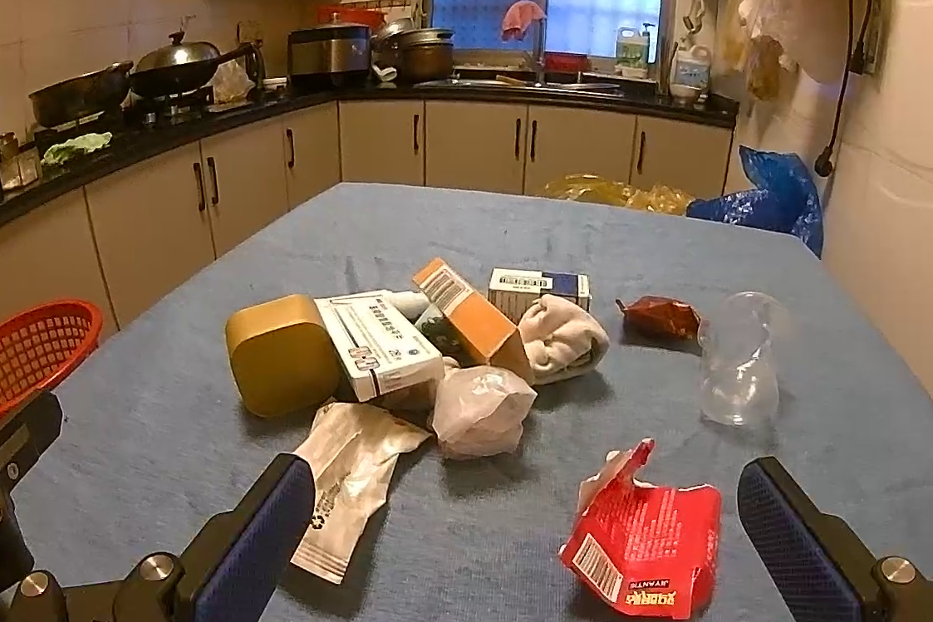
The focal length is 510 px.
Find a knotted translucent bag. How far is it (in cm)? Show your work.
Position in the image: (483, 411)
Edges: (434, 405), (522, 422)
Apparent span = sqrt((522 - 434)^2 + (422 - 405)^2) = 90 px
Actual span: about 4.7 cm
Depth = focal length * actual span / apparent span = 510 * 4.7 / 90 = 26.6 cm
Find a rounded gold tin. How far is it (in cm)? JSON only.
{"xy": [279, 357], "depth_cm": 26.7}
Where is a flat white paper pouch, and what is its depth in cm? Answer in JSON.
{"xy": [354, 486], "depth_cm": 22.9}
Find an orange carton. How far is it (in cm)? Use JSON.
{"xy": [470, 320], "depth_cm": 29.0}
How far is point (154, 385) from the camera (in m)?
0.289
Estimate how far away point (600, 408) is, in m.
0.320
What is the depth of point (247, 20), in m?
1.678
